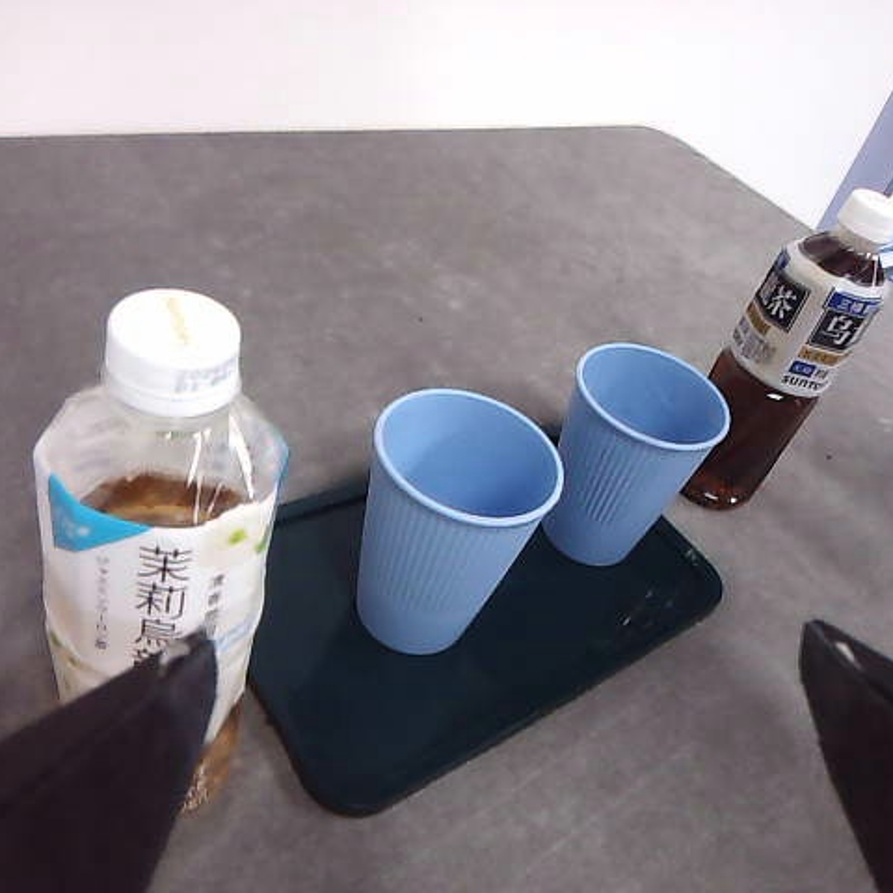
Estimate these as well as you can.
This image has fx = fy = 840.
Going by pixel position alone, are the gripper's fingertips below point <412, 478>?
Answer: yes
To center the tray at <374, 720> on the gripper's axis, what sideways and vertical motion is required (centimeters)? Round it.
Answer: 6 centimetres to the left; 17 centimetres down
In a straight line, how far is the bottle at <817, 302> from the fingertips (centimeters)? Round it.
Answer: 38 centimetres
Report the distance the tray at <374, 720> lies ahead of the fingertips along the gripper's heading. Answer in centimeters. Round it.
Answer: 21 centimetres
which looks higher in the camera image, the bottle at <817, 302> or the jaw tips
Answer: the bottle at <817, 302>
